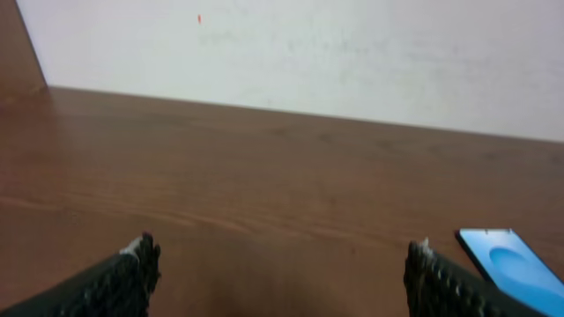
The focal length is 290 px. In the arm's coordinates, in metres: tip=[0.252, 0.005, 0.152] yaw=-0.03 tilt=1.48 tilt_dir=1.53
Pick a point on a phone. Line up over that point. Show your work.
Phone: at (509, 265)
Where the gripper would land: below the image
Offset right in the image ≈ 0.255 m
Offset up in the image ≈ 0.134 m
Image right, in the arm's axes = (cos(yaw), sin(yaw)) = (cos(-0.03), sin(-0.03)) = (1.000, -0.030)
Image up, in the arm's axes = (-sin(yaw), cos(yaw)) = (0.030, 1.000)
Move = offset right × image right + offset up × image up = 0.255 × (1.000, -0.030) + 0.134 × (0.030, 1.000) = (0.259, 0.126) m
New position = tip + move = (0.252, 0.005) + (0.259, 0.126) = (0.511, 0.131) m
Length of the move = √(0.259² + 0.126²) = 0.288 m
Lined up before moving (within 0.02 m)? 0.288 ≥ 0.02, so no
